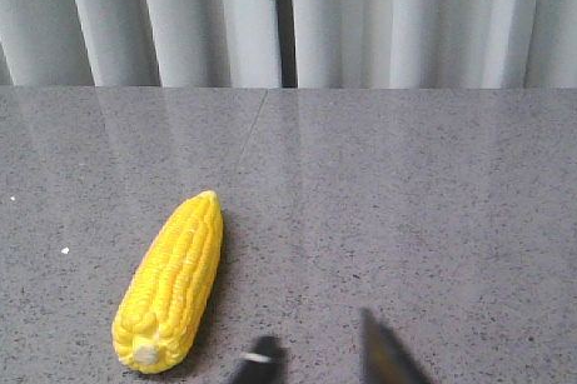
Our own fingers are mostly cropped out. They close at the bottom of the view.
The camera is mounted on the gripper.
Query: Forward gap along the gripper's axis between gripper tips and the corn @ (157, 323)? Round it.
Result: 8 in more.
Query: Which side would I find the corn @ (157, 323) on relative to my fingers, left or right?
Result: My answer: left.
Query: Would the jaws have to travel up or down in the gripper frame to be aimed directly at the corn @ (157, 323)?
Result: It's down in the gripper's frame.
